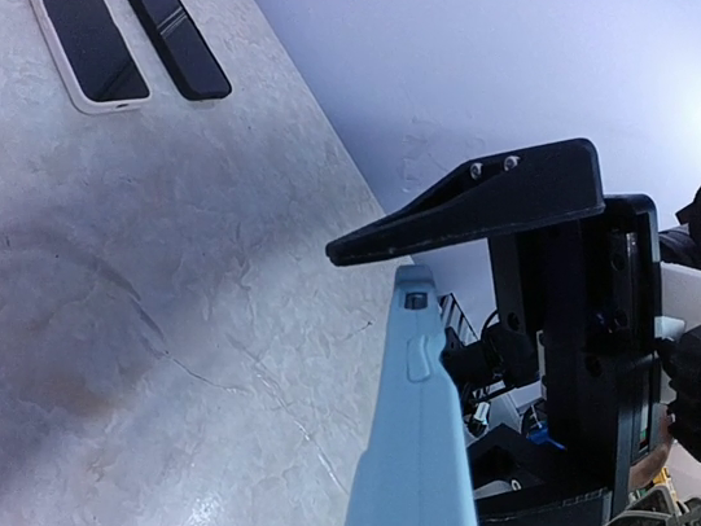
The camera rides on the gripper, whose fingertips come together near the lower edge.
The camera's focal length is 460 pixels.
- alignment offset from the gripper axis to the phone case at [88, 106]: 0.214 metres to the left, 0.094 metres up
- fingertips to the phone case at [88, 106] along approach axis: 0.211 metres
